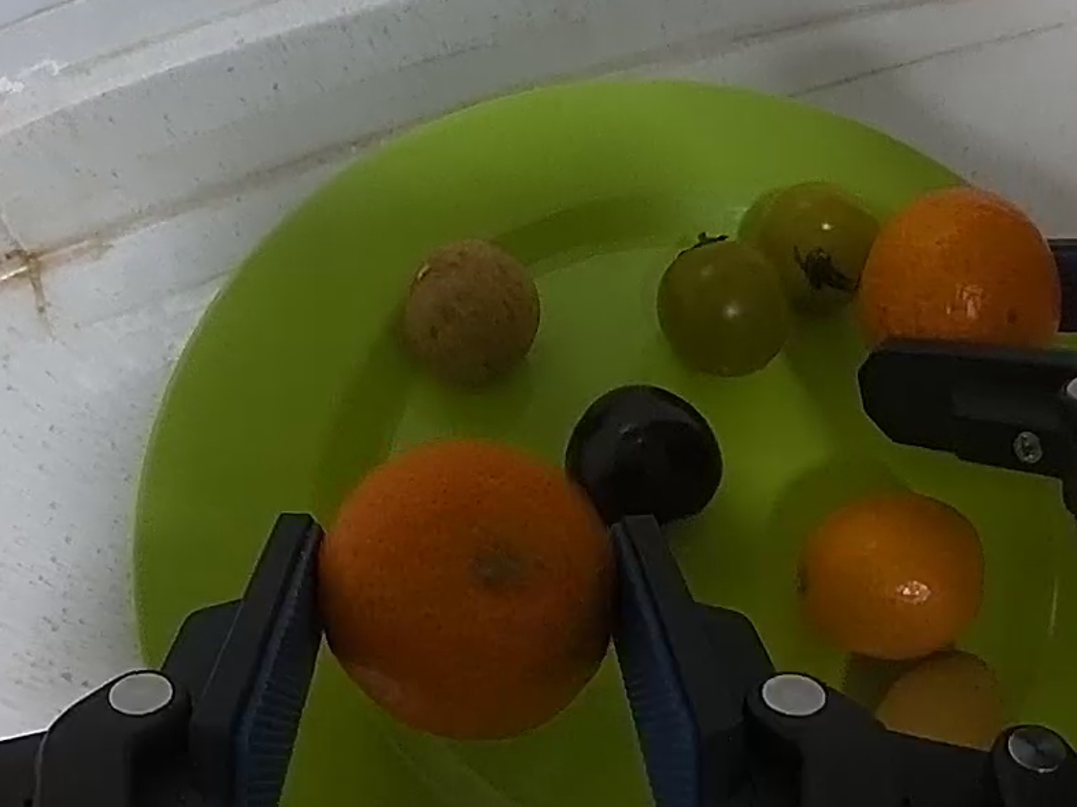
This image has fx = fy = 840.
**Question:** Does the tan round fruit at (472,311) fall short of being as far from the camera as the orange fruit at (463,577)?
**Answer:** No

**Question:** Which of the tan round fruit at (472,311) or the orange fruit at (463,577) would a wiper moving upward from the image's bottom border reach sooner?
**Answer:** The orange fruit

